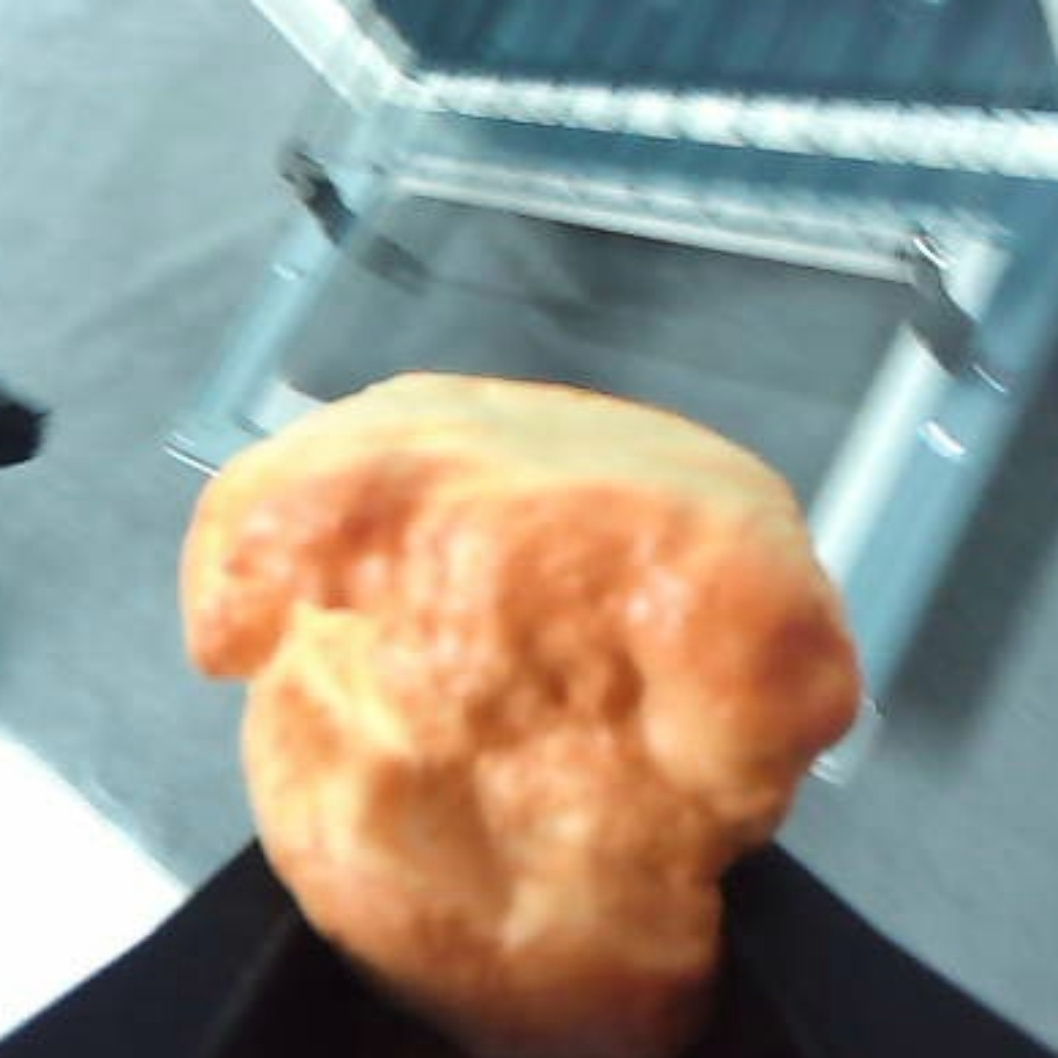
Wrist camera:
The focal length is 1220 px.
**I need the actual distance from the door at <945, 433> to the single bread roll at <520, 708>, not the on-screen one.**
26.3 centimetres

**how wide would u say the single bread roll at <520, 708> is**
4.6 centimetres

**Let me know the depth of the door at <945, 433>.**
31.6 centimetres

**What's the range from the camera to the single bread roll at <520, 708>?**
7.9 centimetres

